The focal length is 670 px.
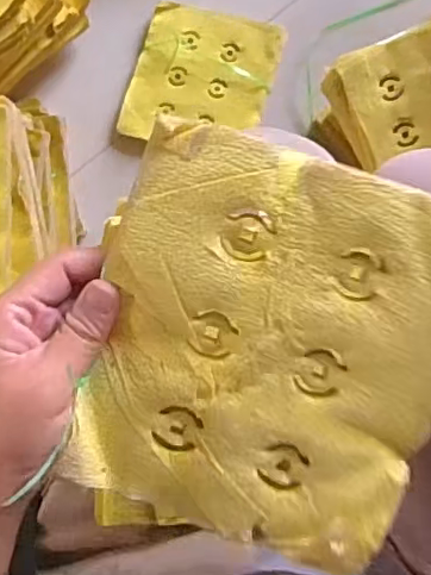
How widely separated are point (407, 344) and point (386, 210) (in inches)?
2.51

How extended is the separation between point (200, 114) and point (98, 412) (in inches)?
23.26

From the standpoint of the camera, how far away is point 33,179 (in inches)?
24.31

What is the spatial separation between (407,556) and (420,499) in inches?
1.42

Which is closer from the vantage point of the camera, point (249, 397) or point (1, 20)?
point (249, 397)

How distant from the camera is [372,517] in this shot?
337 millimetres

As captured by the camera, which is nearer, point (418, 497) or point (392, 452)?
point (392, 452)

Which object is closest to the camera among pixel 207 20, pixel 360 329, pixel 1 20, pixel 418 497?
pixel 360 329

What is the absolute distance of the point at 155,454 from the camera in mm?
335

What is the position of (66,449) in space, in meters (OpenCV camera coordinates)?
(-0.070, 0.075, 0.316)

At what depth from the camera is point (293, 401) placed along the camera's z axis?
330 millimetres

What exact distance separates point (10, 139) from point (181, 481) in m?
0.375

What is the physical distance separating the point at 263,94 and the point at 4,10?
351 mm

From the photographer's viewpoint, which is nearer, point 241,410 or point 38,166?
point 241,410

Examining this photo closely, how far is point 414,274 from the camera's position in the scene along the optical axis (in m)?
0.312

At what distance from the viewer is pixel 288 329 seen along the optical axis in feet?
1.045

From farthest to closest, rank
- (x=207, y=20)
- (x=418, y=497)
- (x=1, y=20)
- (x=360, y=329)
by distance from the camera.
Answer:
(x=207, y=20) → (x=1, y=20) → (x=418, y=497) → (x=360, y=329)

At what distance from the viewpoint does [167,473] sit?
0.338 m

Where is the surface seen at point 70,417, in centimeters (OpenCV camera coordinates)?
(-6.9, 6.1, 31.7)

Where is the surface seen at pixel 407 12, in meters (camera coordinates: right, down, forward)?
(0.249, -0.356, 0.855)

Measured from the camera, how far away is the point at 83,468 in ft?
1.073

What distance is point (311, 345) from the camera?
1.064 feet
